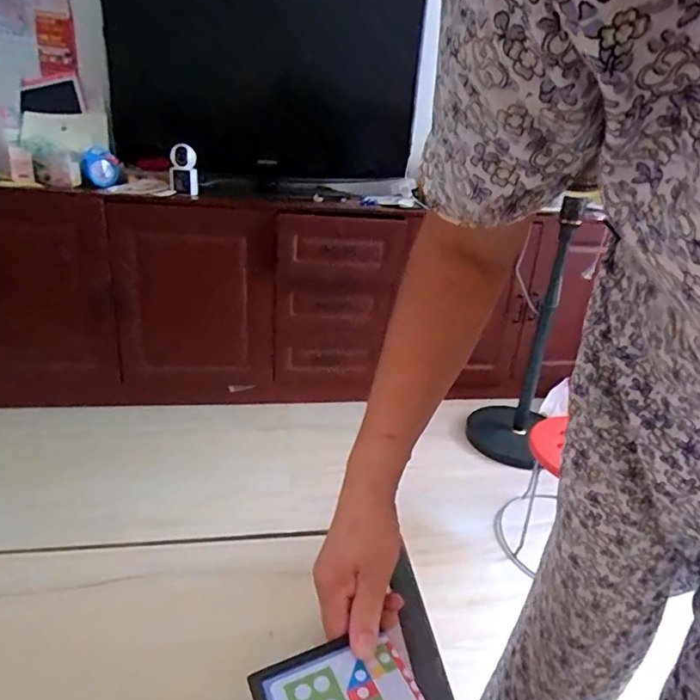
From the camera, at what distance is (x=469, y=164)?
0.265 meters

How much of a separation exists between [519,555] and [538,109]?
1.247 m

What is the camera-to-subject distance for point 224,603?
1.395 ft

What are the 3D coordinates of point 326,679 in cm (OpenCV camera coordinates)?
(-1.6, 21.7, 33.4)

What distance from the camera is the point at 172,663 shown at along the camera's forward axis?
379mm

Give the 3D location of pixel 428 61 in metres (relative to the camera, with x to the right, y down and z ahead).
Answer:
(0.253, -0.928, 1.639)

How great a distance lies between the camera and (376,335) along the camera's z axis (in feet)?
5.810

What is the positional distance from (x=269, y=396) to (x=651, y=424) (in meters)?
1.570

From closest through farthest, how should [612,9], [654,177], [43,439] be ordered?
[612,9] < [654,177] < [43,439]

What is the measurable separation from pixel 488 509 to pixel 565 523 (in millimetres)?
987

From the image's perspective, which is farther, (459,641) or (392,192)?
(392,192)

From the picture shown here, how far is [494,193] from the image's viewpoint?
0.265 metres

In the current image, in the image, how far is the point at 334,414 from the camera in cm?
190.1

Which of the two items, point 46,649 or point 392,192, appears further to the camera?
point 392,192

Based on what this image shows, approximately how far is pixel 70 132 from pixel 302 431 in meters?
1.217

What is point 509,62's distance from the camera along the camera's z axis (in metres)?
0.200

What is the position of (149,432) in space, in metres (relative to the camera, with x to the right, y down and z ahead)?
(-0.675, 0.276, 1.716)

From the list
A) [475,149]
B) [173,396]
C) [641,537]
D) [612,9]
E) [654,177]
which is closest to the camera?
[612,9]

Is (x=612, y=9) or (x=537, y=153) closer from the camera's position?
(x=612, y=9)

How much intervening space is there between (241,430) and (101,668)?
1.441m

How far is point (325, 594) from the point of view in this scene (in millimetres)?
371

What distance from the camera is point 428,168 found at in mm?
316

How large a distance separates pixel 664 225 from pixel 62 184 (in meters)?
1.821
